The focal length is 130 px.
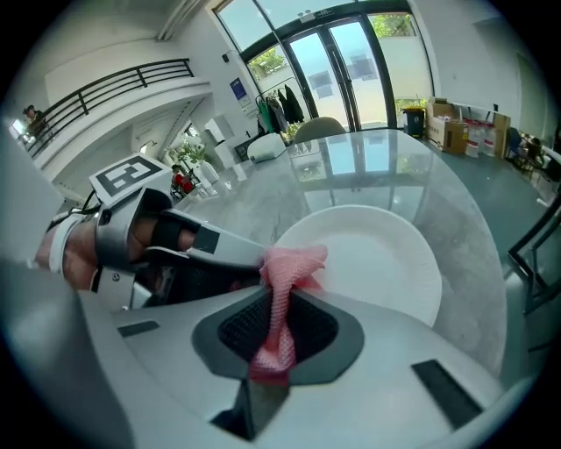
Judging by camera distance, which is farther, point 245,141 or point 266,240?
point 245,141

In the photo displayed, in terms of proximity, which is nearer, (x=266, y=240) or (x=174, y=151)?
(x=266, y=240)

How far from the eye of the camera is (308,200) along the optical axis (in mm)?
210

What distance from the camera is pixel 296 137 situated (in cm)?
68.0

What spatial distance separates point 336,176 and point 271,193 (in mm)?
135

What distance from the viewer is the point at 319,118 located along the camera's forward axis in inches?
23.17

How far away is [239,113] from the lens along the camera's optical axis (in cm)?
257.5

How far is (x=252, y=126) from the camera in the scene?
275.2cm

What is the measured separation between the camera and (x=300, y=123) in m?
2.39

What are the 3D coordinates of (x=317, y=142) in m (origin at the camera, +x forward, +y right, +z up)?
(0.432, 0.133, 0.286)

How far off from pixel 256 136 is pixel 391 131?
3114 millimetres

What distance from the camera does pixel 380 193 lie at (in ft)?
0.52

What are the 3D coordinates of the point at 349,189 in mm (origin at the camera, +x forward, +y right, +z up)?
(190, 107, 48)

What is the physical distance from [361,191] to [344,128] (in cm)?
324.1

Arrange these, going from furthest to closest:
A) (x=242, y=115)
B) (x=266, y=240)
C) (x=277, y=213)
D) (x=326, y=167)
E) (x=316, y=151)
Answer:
(x=242, y=115) > (x=316, y=151) > (x=326, y=167) > (x=277, y=213) > (x=266, y=240)

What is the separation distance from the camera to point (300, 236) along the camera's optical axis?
0.16 meters

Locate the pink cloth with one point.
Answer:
(286,267)

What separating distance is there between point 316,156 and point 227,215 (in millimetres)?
278
